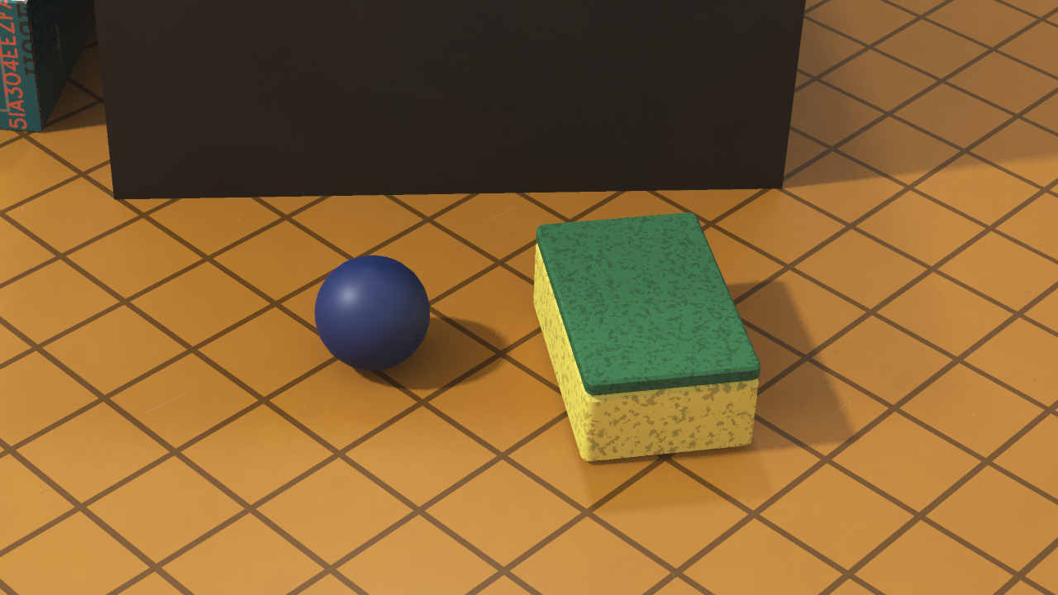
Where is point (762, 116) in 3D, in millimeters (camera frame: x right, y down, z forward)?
(90, -69, 824)

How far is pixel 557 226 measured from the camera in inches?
29.85

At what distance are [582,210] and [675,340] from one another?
132 millimetres

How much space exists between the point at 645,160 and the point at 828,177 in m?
0.077

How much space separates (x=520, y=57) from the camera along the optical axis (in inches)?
31.49

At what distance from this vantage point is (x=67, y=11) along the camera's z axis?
0.882 m

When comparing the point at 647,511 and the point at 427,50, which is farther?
the point at 427,50

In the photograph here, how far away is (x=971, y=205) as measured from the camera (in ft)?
2.757

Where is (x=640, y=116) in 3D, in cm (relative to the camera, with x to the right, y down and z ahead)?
(4.2, -6.9, 82.0)

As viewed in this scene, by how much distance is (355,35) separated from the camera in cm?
78.9

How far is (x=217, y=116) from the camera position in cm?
80.6

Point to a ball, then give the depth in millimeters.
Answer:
(372, 312), 721 millimeters

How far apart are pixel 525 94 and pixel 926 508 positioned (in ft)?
0.737

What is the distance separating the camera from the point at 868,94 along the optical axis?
90.3cm

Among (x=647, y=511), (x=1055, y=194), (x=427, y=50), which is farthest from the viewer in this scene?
(x=1055, y=194)

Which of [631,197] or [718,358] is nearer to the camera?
[718,358]

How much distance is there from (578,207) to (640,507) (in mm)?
170

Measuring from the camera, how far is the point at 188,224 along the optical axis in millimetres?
813
